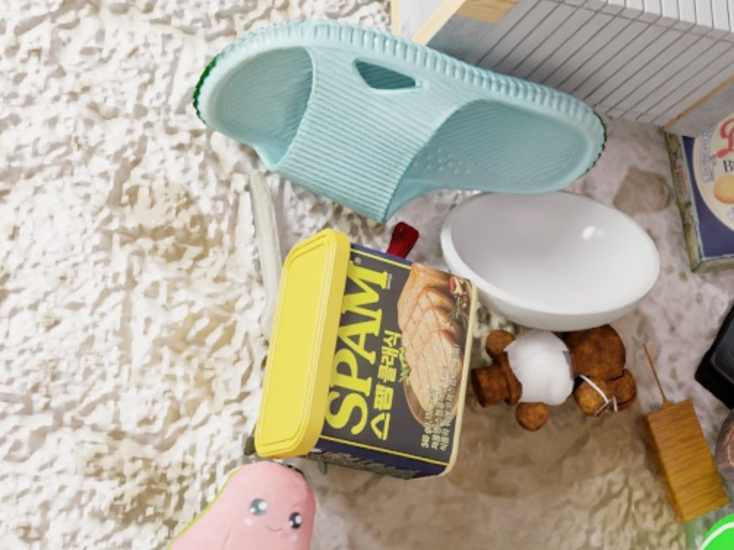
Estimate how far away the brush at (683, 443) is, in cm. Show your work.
Edges: (641, 343), (707, 514)
True size across the view ≈ 13.4 cm
Apparent size = √((707 − 641)² + (514 − 343)²) = 183 px
Focal length ≈ 1340 px
Depth = focal length × true size / apparent size = 1340 × 13.4 / 183 = 98.1 cm
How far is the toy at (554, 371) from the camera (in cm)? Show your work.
Edges: (471, 381), (633, 377)
True size across the view ≈ 11.1 cm
Apparent size = √((633 − 471)² + (381 − 377)²) = 162 px
Depth = focal length × true size / apparent size = 1340 × 11.1 / 162 = 91.8 cm
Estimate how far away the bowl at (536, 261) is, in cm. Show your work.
Edges: (445, 261), (660, 263)
True size across the view ≈ 14.7 cm
Apparent size = √((660 − 445)² + (263 − 261)²) = 215 px
Depth = focal length × true size / apparent size = 1340 × 14.7 / 215 = 91.6 cm
